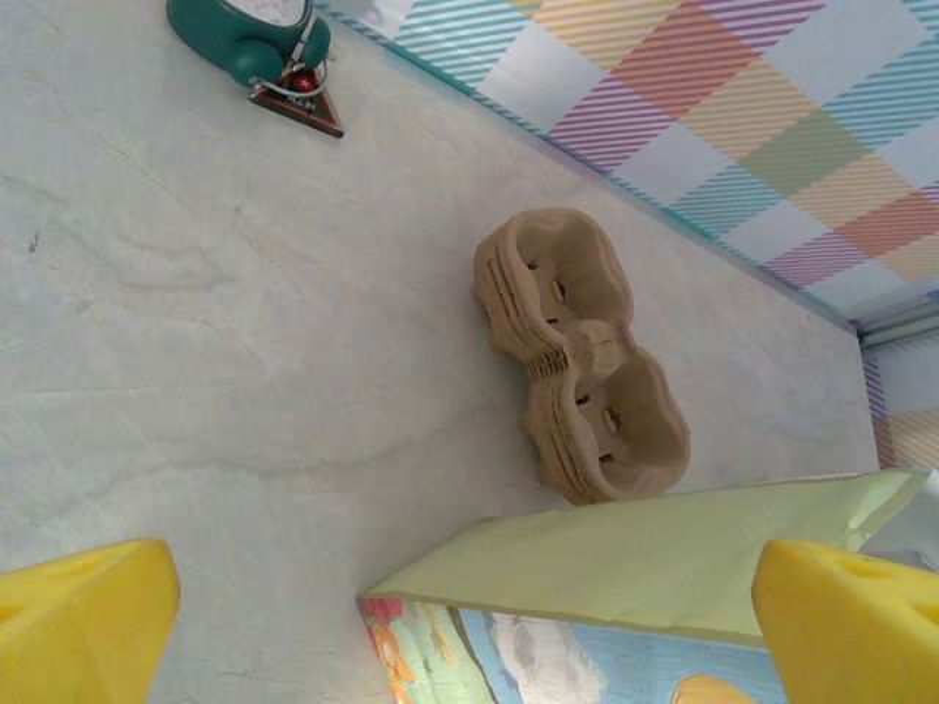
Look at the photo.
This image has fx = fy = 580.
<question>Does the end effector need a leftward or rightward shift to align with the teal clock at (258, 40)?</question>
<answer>left</answer>
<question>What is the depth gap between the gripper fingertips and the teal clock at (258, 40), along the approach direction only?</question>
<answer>14.1 in</answer>
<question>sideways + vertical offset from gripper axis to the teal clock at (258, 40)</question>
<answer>left: 5.2 in; up: 3.7 in</answer>
